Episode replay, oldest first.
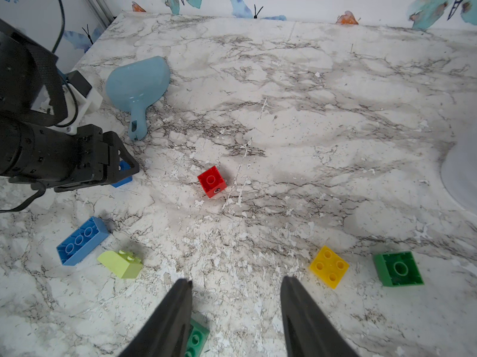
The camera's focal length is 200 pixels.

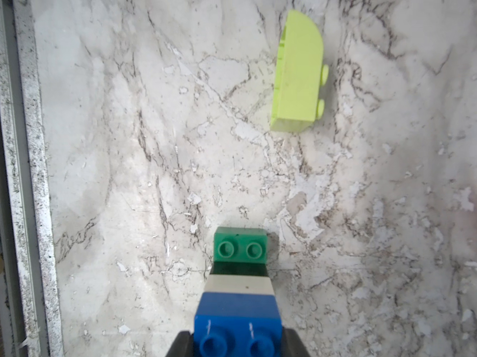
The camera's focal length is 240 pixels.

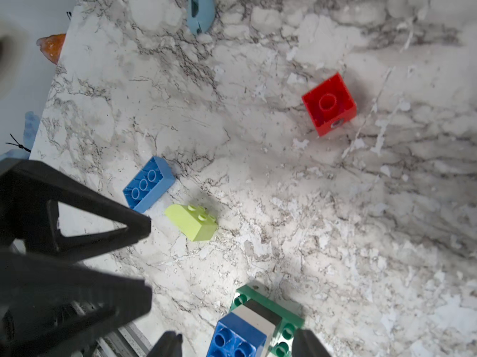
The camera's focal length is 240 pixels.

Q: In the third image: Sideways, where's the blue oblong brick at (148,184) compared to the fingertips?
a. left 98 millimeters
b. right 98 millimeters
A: a
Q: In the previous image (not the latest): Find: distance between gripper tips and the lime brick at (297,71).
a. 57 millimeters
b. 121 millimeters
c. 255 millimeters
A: b
